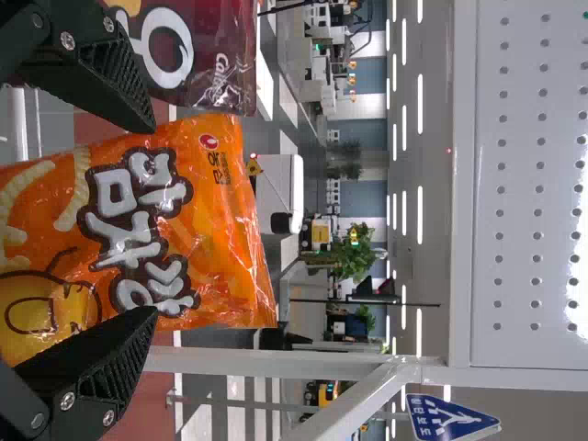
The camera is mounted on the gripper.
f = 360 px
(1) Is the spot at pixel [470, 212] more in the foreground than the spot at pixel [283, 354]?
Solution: Yes
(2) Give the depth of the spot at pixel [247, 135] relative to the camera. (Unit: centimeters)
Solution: 417.0cm
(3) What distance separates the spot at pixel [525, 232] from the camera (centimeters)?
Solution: 24.6cm
